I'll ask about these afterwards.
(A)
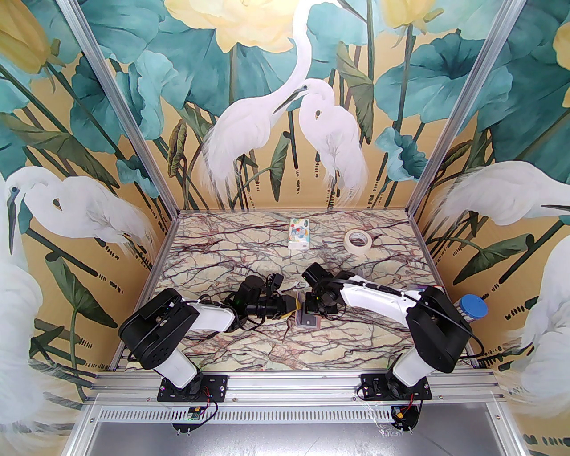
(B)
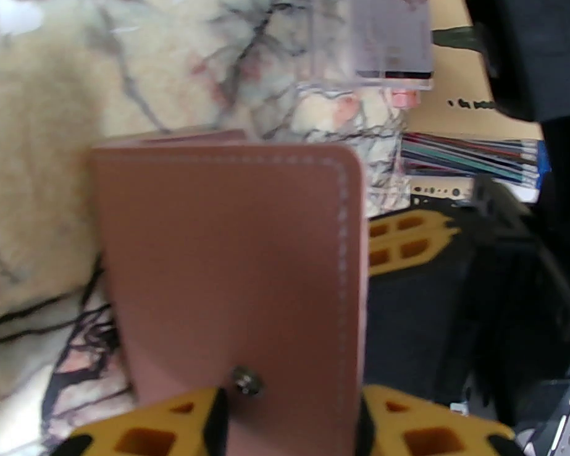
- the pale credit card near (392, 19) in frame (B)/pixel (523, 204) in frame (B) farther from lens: the pale credit card near (392, 19) in frame (B)
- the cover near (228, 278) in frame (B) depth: 8 cm
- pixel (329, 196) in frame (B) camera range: 7 cm
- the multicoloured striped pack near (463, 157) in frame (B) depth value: 49 cm
